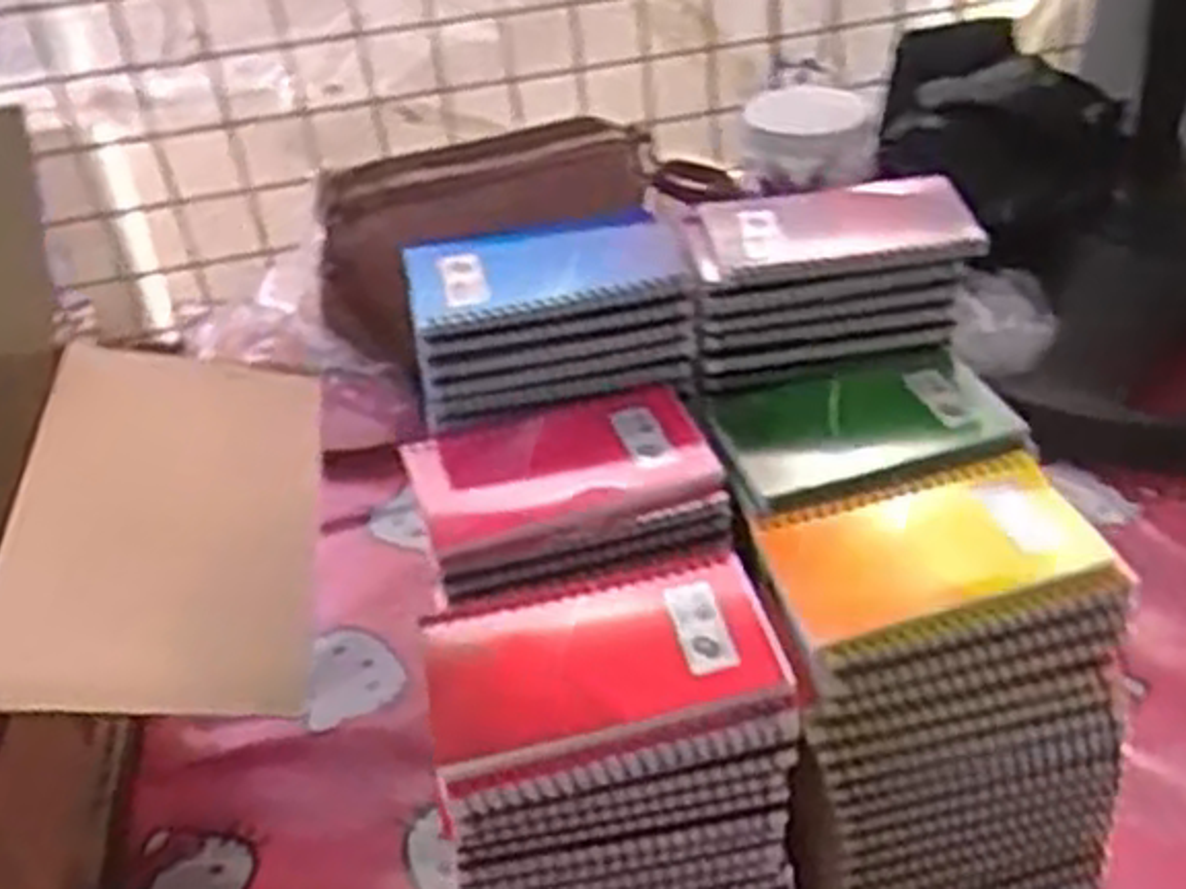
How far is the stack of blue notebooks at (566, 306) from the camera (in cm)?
71.3
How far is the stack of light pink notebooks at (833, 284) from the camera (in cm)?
73.8
